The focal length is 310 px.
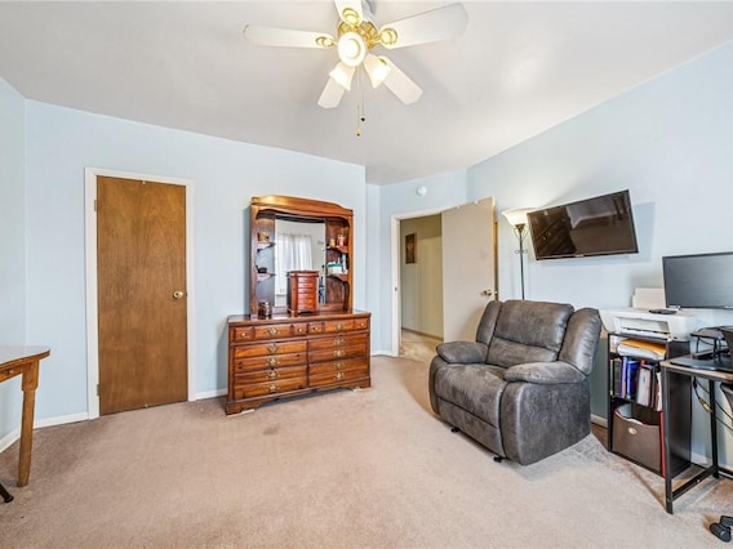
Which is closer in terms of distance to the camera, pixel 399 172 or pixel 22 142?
pixel 22 142

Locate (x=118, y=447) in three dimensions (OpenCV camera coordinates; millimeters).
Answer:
(-1702, 1197, 2267)

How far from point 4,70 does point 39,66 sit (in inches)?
10.6

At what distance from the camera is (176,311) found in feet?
9.93

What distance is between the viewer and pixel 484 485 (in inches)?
68.4

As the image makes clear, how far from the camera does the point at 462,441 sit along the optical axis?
7.25 ft

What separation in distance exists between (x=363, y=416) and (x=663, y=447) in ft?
6.42

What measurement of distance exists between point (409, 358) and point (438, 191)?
7.73ft

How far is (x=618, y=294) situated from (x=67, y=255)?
14.4 feet

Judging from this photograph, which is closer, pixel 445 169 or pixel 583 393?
pixel 583 393

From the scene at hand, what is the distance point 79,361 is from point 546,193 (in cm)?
434

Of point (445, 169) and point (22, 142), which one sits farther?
point (445, 169)

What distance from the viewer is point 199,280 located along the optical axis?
3.12 m

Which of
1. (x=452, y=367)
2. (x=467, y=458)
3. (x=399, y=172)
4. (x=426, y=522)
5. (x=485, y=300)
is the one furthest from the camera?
(x=399, y=172)

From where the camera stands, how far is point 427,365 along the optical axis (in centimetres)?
413

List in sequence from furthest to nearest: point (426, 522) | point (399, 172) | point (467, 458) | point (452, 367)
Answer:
point (399, 172)
point (452, 367)
point (467, 458)
point (426, 522)

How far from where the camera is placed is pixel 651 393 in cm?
183

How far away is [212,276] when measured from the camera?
3183 millimetres

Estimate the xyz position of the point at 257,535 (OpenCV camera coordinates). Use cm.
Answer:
(-49, 119, 146)

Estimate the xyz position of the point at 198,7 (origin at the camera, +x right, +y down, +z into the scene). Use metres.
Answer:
(-0.85, -1.37, 1.66)

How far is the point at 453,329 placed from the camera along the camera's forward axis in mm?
3819

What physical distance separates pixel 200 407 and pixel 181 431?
1.40 feet

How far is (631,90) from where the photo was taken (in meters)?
2.21
